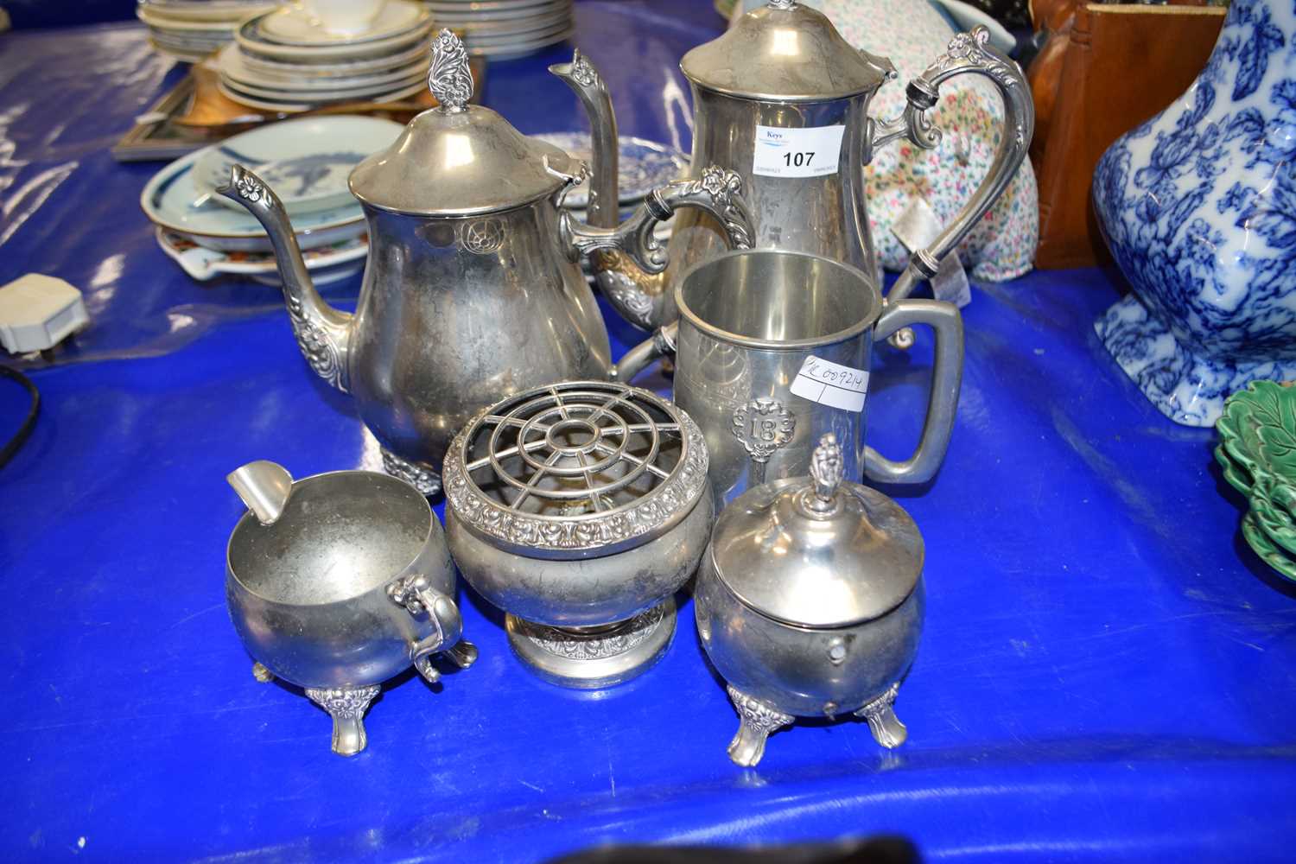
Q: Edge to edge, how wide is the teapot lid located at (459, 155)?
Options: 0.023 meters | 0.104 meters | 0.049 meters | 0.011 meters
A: 0.104 meters
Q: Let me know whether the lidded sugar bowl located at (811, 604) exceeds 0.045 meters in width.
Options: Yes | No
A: Yes
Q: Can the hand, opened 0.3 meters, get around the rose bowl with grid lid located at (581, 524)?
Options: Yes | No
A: Yes
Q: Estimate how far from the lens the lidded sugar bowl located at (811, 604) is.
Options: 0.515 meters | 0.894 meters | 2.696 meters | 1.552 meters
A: 0.515 meters
